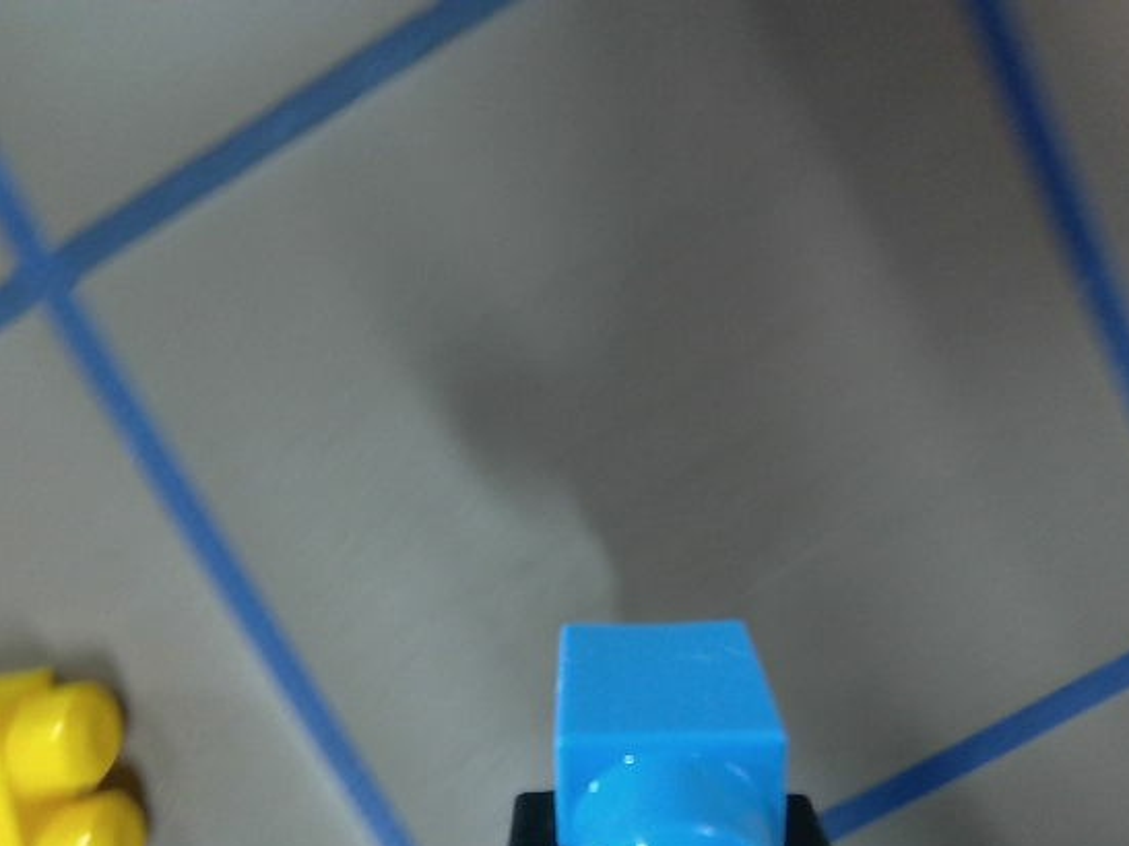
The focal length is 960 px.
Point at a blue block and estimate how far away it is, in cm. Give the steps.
Position in the image: (671, 747)
Edge pixels: (558, 810), (783, 804)
Apparent size = sqrt((783 - 558)^2 + (810 - 804)^2) = 225 px
Real size ≈ 3.1 cm
Depth = focal length * real size / apparent size = 960 * 3.1 / 225 = 13.2 cm
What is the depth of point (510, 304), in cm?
26.9
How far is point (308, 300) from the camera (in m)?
0.272
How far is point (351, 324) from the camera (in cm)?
27.2
